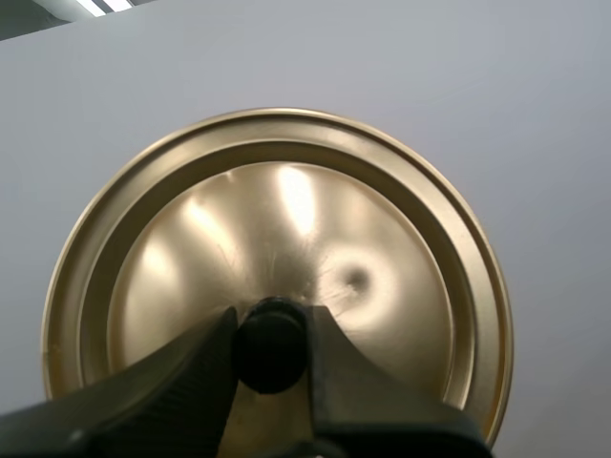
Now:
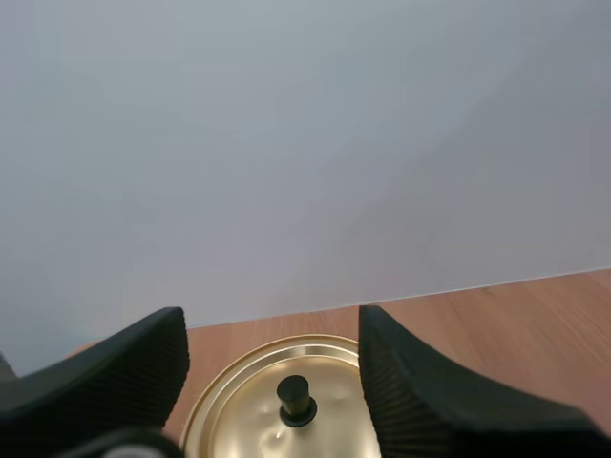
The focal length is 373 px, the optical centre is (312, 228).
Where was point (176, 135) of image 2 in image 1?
out of view
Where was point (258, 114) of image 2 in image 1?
out of view
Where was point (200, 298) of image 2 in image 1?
out of view
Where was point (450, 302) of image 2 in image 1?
out of view
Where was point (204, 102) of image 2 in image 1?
out of view
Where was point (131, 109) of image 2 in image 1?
out of view
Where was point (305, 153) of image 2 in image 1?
out of view
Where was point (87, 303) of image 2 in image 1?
out of view
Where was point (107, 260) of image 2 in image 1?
out of view
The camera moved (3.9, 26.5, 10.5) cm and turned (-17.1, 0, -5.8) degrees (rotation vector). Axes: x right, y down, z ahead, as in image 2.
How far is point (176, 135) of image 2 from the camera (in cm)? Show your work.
In image 1: out of view, so can't triangulate
Depth by eye ≈ 37.8 cm
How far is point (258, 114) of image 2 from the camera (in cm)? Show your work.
In image 1: out of view, so can't triangulate
Depth by eye ≈ 37.1 cm
